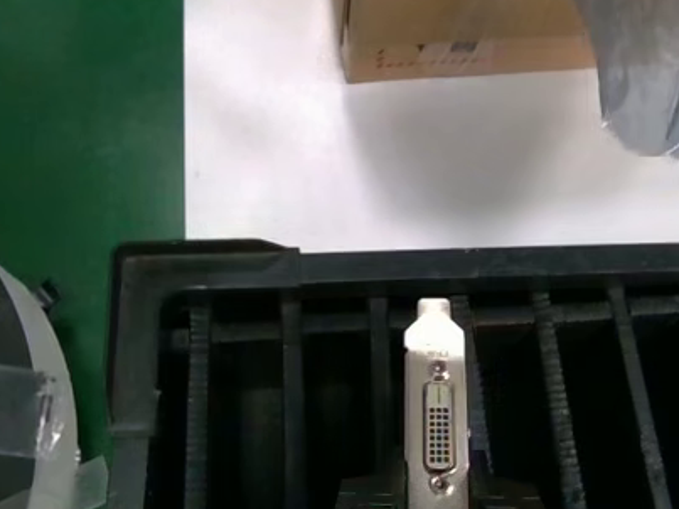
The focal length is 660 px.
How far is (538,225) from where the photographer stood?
46.0 cm

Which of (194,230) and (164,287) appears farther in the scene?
(194,230)

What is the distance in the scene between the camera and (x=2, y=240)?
1205 millimetres

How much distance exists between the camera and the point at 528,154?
0.479 metres

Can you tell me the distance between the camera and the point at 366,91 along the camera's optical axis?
492 mm

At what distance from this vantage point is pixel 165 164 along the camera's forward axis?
1267 mm

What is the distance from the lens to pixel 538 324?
29.1 cm

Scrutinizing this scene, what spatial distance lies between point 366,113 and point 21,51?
112.0 cm

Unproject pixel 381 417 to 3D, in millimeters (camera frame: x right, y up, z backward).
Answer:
(18, -68, -278)

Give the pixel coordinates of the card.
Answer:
(433,425)

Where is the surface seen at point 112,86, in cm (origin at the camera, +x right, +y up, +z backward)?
(-44.5, 33.0, -132.3)

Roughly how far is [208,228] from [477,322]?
22.3 cm

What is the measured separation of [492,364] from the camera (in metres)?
0.324

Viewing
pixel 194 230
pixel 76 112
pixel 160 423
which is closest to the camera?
pixel 160 423

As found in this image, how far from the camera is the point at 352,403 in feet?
0.989

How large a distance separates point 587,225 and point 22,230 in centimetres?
105.1

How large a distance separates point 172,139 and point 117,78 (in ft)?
0.595
